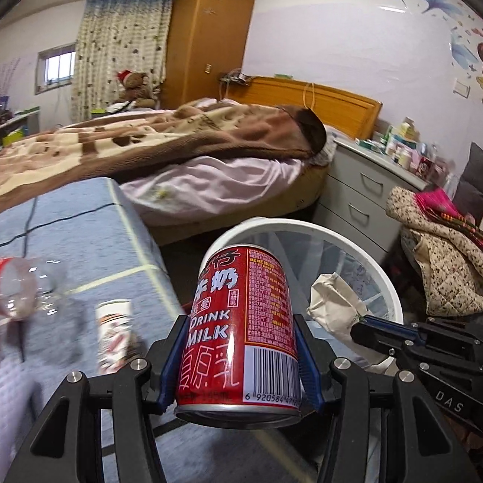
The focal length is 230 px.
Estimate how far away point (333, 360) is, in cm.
7.7
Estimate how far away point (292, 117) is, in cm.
77.5
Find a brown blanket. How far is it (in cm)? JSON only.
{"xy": [131, 146], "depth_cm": 67.2}
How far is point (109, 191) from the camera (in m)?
0.333
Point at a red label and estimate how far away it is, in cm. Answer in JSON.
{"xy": [240, 356], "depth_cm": 7.9}
